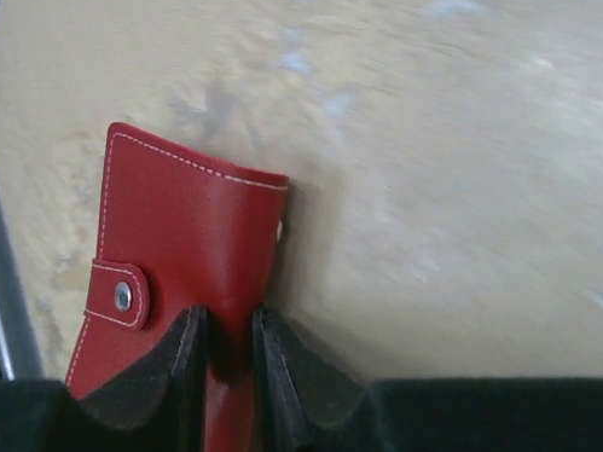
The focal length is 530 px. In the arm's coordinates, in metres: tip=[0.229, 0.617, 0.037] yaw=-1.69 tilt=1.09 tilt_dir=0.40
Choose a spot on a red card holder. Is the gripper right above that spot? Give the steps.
Red card holder: pixel (192, 207)
Where the gripper would land: (232, 295)
Error right in the image ≈ -0.008 m
Error up in the image ≈ 0.025 m
Image right, in the arm's axes = (cos(yaw), sin(yaw)) = (cos(-1.69), sin(-1.69)) = (-0.119, -0.993)
Image up, in the arm's axes = (-sin(yaw), cos(yaw)) = (0.993, -0.119)
Move = error right × image right + error up × image up = -0.008 × (-0.119, -0.993) + 0.025 × (0.993, -0.119) = (0.026, 0.005) m
New position = tip + move = (0.229, 0.617) + (0.026, 0.005) = (0.255, 0.622) m
Length of the move = √(0.026² + 0.005²) = 0.026 m
Lined up (within 0.02 m)? 0.026 ≥ 0.02, so no
